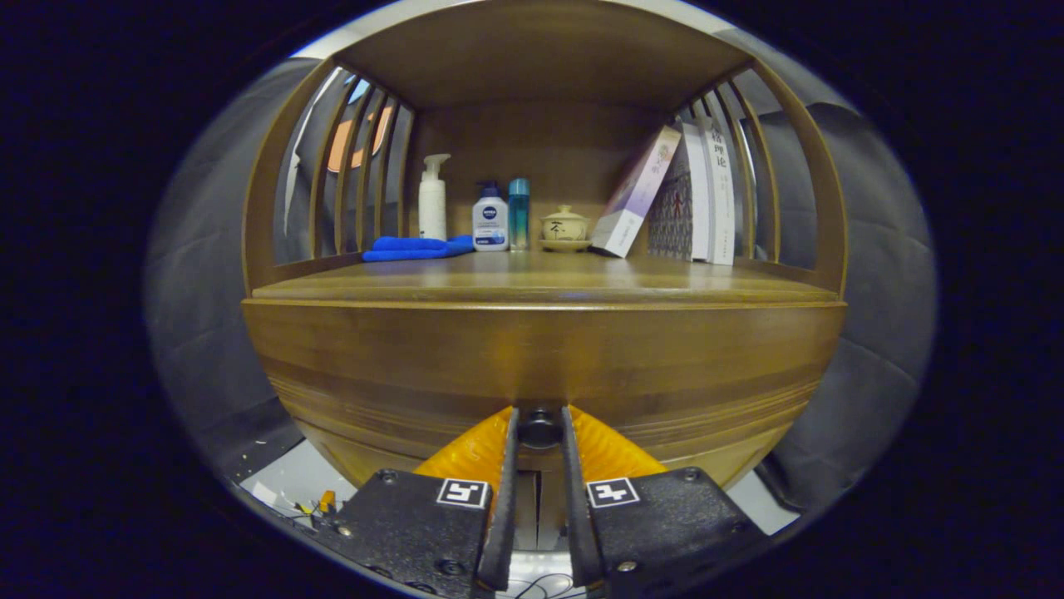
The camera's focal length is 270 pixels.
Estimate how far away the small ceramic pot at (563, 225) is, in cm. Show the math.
Physical size ≈ 6.8 cm
Edge pixels: (542, 222), (587, 223)
Apparent size = √((587 − 542)² + (223 − 222)²) = 45 px
Depth = focal length × physical size / apparent size = 270 × 6.8 / 45 = 40.8 cm
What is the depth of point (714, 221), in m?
0.291
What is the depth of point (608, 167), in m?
0.421
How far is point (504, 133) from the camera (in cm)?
39.8
